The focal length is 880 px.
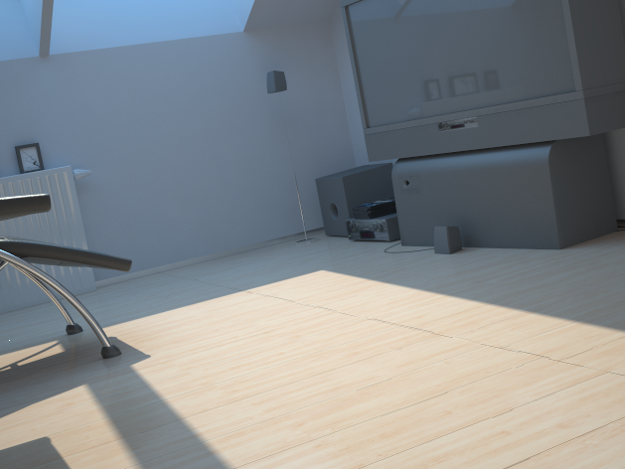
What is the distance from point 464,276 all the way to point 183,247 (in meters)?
2.65

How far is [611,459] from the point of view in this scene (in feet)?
5.58

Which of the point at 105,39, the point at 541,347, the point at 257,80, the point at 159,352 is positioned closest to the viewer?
the point at 541,347

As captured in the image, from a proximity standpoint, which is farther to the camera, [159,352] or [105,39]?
[105,39]

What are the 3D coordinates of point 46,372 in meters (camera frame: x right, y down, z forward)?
(-1.03, 0.53, 3.47)

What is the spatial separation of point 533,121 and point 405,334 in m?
1.49

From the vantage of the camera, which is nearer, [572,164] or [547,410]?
[547,410]

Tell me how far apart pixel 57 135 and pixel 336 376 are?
3538mm

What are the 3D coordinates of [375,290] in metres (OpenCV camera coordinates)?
(0.27, 0.24, 3.84)

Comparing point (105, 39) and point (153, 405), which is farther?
point (105, 39)

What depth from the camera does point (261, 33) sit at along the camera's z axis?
615 centimetres

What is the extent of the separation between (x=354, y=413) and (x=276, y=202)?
404cm

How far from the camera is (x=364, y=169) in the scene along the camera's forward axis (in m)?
5.88

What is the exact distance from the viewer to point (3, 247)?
3382 millimetres

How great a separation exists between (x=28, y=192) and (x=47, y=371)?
217 centimetres

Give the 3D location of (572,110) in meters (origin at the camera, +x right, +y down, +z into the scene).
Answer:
(1.13, -0.54, 3.78)

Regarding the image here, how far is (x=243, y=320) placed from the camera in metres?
3.74

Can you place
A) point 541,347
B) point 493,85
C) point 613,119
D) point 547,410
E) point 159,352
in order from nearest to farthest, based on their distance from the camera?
point 547,410 → point 541,347 → point 159,352 → point 613,119 → point 493,85

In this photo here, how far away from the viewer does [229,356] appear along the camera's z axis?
3150 mm

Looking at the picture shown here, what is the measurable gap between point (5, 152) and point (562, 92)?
3.40 m

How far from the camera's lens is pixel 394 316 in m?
3.27

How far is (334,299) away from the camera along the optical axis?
12.5ft

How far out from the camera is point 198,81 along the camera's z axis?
19.6 ft
